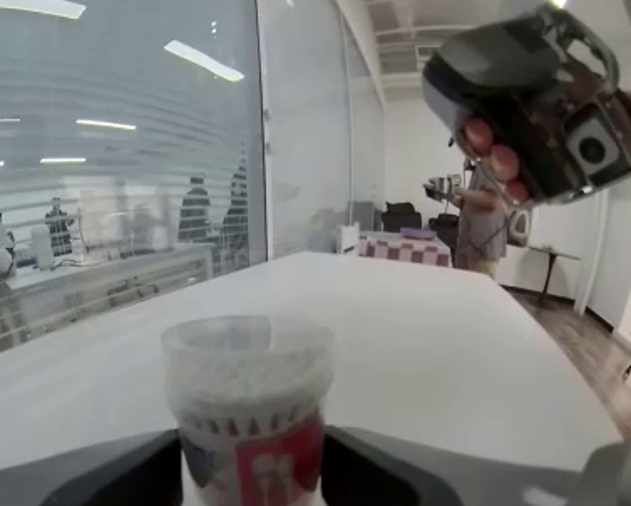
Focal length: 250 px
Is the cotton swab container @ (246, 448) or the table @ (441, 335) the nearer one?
the cotton swab container
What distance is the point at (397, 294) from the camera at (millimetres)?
467 mm
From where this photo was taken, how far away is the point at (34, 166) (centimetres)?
20.0 cm
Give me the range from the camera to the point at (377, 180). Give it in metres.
2.832 m
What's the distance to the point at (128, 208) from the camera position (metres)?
0.334 m
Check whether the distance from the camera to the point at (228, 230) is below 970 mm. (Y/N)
Y
